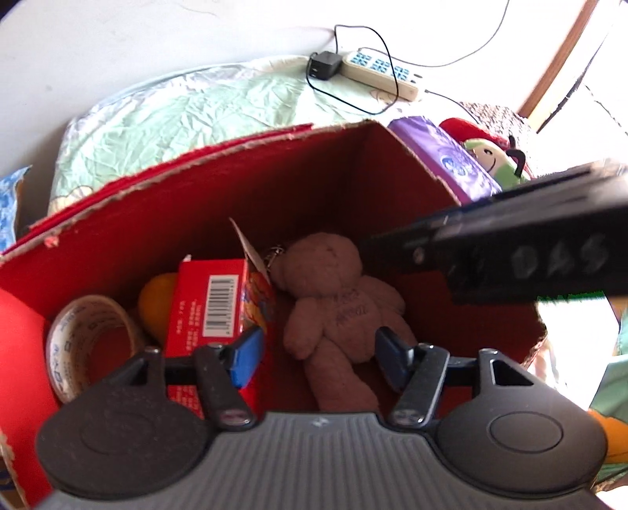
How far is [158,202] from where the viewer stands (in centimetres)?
13.9

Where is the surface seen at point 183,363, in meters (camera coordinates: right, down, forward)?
(-0.049, 0.036, 0.089)

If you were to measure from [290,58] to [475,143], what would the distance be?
362 mm

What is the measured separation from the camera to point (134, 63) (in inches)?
12.30

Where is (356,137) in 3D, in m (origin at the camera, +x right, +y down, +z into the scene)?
(0.022, -0.086, 0.190)

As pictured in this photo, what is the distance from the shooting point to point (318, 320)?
199mm

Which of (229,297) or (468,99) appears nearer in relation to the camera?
(229,297)

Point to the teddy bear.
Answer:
(337,309)

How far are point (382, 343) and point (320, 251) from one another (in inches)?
3.81

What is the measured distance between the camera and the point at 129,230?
13.9cm

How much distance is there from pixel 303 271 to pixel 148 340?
0.123 metres

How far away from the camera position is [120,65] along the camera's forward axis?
0.300 metres

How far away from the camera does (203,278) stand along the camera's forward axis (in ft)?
0.500

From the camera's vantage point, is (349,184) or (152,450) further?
(349,184)

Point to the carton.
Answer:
(212, 306)

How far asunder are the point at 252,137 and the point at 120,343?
18.5 cm

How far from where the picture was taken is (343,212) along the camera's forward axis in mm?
264

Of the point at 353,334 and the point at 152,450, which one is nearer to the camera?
the point at 152,450

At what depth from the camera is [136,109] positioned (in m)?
0.327
